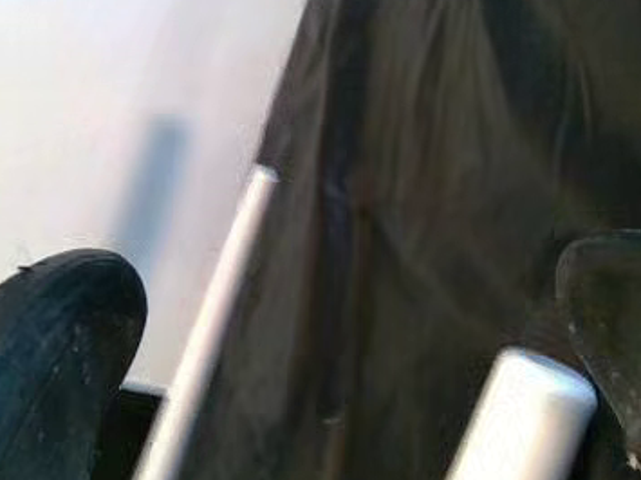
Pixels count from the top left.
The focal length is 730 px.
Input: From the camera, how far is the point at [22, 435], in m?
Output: Approximately 0.064 meters.
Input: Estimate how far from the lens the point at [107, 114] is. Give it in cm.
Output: Looks like 79.6 centimeters.
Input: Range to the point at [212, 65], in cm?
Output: Maybe 79.6 centimeters.
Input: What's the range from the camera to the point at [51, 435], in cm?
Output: Its depth is about 7.0 centimeters.
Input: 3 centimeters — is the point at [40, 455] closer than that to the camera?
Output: no
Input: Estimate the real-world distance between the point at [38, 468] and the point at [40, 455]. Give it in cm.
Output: About 0.1 centimeters, straight-line.
